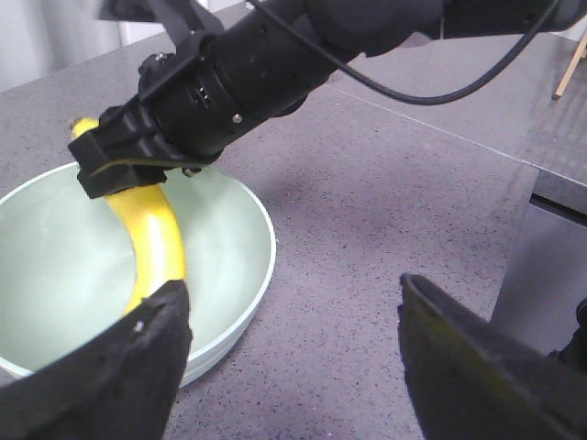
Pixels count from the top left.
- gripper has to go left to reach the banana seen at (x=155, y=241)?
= Yes.
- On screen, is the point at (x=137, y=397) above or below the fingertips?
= Below.
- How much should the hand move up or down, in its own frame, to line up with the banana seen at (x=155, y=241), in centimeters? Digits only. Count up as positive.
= -7.3
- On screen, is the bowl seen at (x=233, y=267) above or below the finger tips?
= Above.
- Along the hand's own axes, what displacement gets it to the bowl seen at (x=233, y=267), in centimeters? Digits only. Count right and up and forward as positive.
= -4.6, -10.7, 23.0
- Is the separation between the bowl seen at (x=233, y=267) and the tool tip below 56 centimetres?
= Yes.
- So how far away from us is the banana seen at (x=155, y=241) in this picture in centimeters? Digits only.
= 33.4
